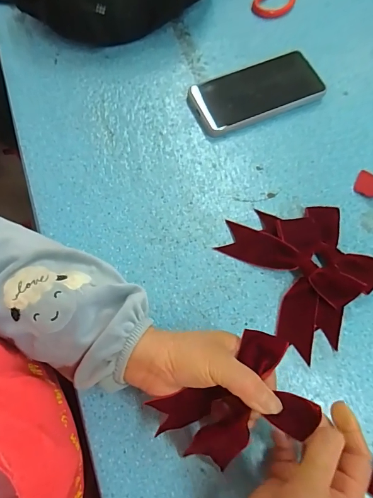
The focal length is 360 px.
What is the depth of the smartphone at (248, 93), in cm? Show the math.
Edge pixels: (195, 118), (315, 72)
Actual span parallel to the image plane ≈ 16.5 cm
Span in the image = √((315 - 195)² + (118 - 72)²) = 129 px
Depth = focal length × actual span / span in the image = 360 × 16.5 / 129 = 46.0 cm
